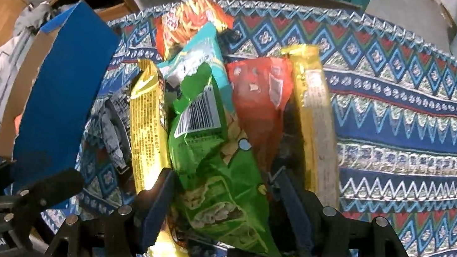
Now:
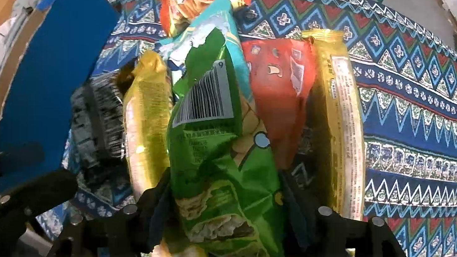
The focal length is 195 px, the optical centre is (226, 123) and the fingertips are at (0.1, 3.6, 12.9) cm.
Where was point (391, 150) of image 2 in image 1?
[370, 150]
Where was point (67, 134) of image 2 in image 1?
[79, 143]
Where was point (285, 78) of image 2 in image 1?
[264, 93]
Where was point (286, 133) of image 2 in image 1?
[265, 139]
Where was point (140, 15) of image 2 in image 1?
[138, 39]
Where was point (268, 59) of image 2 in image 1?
[248, 78]
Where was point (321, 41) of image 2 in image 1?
[297, 57]
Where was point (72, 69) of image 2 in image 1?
[80, 89]
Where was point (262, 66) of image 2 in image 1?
[243, 85]
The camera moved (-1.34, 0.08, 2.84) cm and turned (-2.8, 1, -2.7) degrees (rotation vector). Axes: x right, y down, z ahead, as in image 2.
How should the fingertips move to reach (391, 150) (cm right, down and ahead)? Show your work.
In image 1: (370, 150)
Lens distortion: too large to triangulate
Estimated depth ≈ 13.5 cm
Right of the camera ≈ 15.9 cm
Down from the camera ≈ 2.5 cm
From the fingertips = (right, down, depth) − fingertips = (15.9, 2.5, 13.5) − (0.1, 3.6, 12.9) = (15.8, -1.1, 0.6) cm
Is that point where the fingertips would close? no
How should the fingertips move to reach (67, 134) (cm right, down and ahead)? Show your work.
In image 1: (79, 143)
Lens distortion: too large to triangulate
Estimated depth ≈ 20.5 cm
Right of the camera ≈ -22.3 cm
Down from the camera ≈ 1.5 cm
From the fingertips = (right, down, depth) − fingertips = (-22.3, 1.5, 20.5) − (0.1, 3.6, 12.9) = (-22.4, -2.1, 7.6) cm
Is that point where the fingertips would close? no
